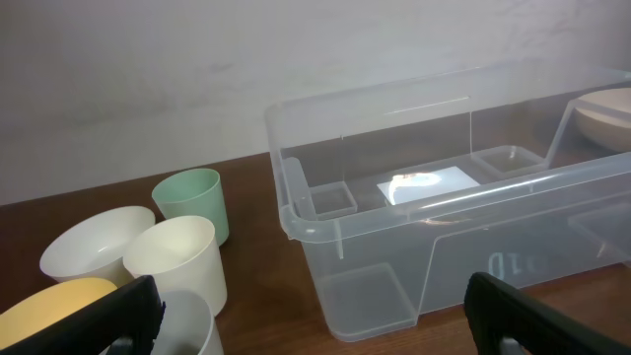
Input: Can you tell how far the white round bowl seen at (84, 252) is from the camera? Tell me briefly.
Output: 15.6 in.
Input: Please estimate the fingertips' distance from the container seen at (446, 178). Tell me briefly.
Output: Something like 15.6 in.
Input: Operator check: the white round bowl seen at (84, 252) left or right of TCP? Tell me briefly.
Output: Pretty sure it's left.
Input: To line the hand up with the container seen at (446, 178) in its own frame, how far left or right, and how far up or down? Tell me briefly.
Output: The gripper should go 7.1 in right and 4.9 in down.
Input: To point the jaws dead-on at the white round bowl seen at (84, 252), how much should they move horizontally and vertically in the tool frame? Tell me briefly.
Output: Shift 11.5 in left and 7.3 in down.
